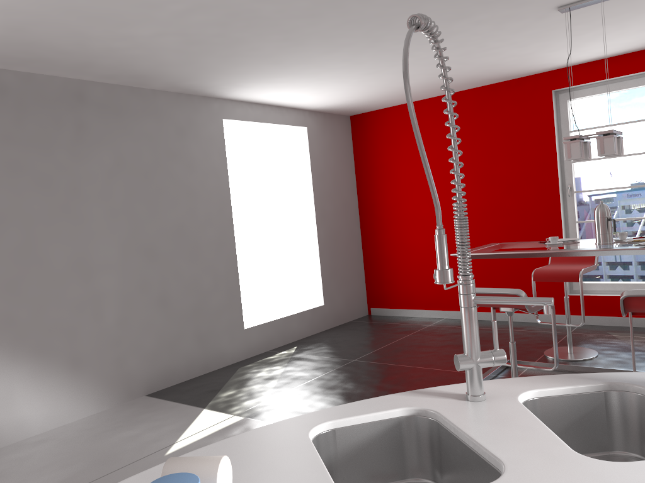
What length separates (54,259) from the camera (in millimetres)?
4137

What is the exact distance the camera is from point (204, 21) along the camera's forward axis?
11.1ft

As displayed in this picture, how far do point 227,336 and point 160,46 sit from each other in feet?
9.15

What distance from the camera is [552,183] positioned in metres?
5.75

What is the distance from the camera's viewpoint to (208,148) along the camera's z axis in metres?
5.33

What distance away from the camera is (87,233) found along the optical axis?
14.3ft

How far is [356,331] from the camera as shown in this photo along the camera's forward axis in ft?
21.0

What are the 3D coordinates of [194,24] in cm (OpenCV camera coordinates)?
(-78, -132, 340)

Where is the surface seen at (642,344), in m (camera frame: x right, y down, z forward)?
(2.75, 0.88, 4.79)

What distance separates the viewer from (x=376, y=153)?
23.0 ft

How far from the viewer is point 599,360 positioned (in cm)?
447

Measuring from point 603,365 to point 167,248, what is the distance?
3705 millimetres

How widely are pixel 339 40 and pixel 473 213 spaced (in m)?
3.01

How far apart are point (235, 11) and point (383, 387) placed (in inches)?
112

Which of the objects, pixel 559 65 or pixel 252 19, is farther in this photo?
pixel 559 65

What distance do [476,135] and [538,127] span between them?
675 mm

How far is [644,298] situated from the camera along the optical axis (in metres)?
2.75

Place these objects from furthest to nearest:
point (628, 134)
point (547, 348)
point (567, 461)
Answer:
point (628, 134) → point (547, 348) → point (567, 461)

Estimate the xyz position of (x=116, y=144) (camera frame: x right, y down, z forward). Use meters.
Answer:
(-1.69, -0.79, 4.58)

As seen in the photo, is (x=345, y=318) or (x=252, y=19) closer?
(x=252, y=19)

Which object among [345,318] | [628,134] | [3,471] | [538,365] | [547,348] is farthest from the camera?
[345,318]

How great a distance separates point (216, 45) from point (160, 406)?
108 inches

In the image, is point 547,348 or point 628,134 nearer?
point 547,348
